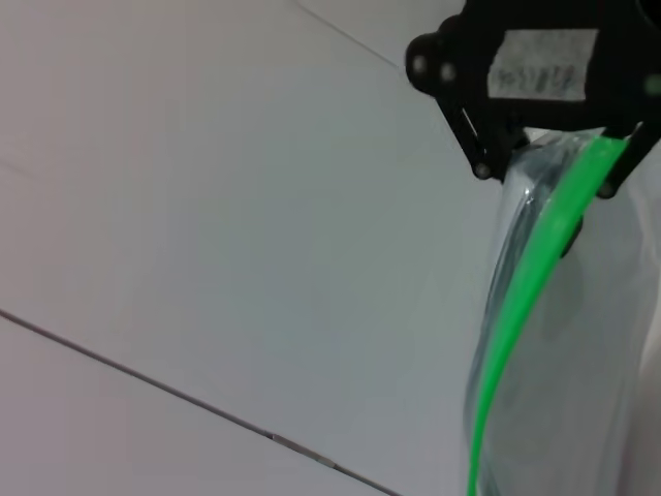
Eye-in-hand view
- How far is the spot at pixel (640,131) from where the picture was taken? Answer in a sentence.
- The distance from the camera to the spot at pixel (640,131) is 13.7 cm.
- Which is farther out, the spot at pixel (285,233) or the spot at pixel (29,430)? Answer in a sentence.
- Of the two, the spot at pixel (285,233) and the spot at pixel (29,430), the farther is the spot at pixel (285,233).
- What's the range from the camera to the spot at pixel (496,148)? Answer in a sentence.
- Looking through the camera, the spot at pixel (496,148) is about 15.7 cm away.
